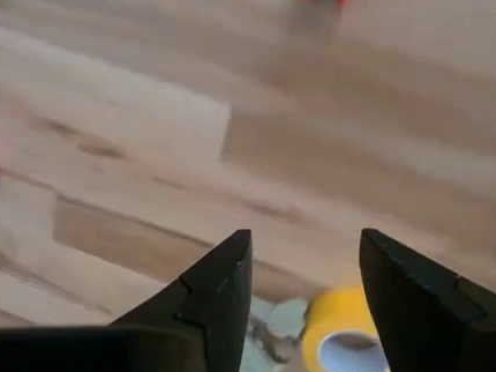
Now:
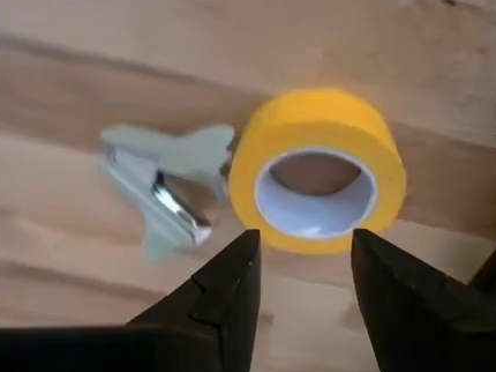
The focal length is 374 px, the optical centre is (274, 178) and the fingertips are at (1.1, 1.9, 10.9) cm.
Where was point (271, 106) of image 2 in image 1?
[331, 297]
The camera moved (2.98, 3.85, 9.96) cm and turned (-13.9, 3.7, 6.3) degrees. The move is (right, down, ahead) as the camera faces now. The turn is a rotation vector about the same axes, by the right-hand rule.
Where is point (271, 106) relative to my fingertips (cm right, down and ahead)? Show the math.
Same point in image 1: (331, 297)
Lens distortion: small
Corrected for the turn = (331, 297) rotated by (13.9, -3.7, -6.3) degrees = (312, 197)
Parallax in y = 197 - 106 = 91 px
Pixels from centre = 197 - 178 = 19 px
Depth = (focal length · move down - pixels from centre · move ahead) / parallax = (374 · 3.85 - 19 · 9.96) / 91 = (1439.9 - 189.24) / 91 = 1250.66 / 91 = 13.7 cm
Right of the camera = (x - centre x) · depth / focal length = (271 - 274) · 13.7 / 374 = -0.1 cm
Down from the camera = (y - centre y) · depth / focal length = (106 - 178) · 13.7 / 374 = -2.6 cm
Offset = (right, down, depth) - fingertips = (-0.1, -2.6, 13.7) - (1.1, 1.9, 10.9) = (-1.2, -4.5, 2.8) cm
Between the fingers? no
